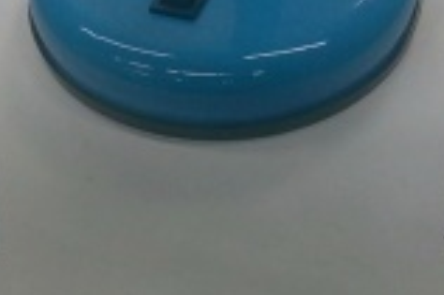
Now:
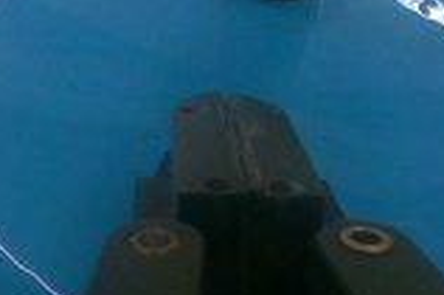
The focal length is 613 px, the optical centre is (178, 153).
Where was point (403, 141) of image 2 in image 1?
out of view
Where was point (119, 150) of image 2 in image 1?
out of view
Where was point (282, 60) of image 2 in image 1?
out of view
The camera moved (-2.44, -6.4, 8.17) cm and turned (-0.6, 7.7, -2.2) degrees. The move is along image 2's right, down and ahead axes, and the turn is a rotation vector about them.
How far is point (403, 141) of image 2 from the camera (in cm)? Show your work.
In image 1: out of view, so can't triangulate
Depth: about 12.7 cm
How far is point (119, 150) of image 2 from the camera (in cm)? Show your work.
In image 1: out of view, so can't triangulate
Depth: about 12.2 cm
